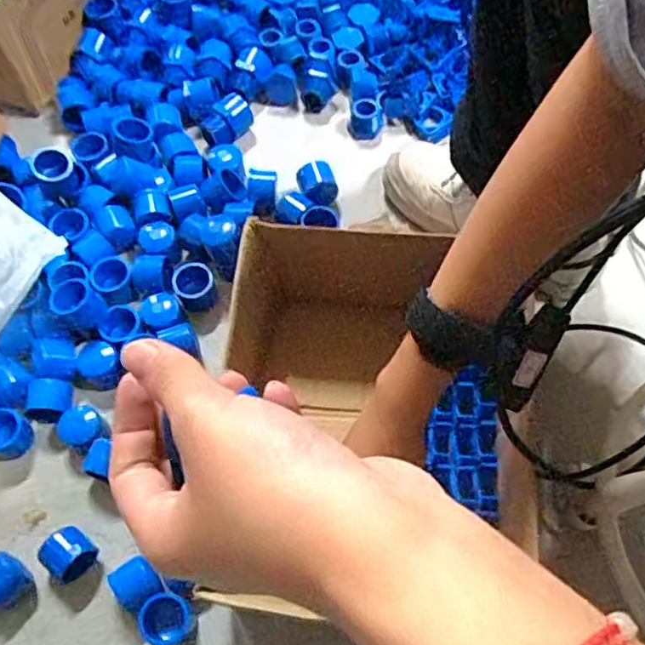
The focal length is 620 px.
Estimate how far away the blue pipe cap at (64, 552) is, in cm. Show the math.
Edges: (46, 571), (90, 539)
Physical span: about 4.5 cm
Span in pixels = sqrt((90 - 46)^2 + (571 - 539)^2) = 54 px
Depth = focal length * physical span / span in pixels = 620 * 4.5 / 54 = 51.7 cm
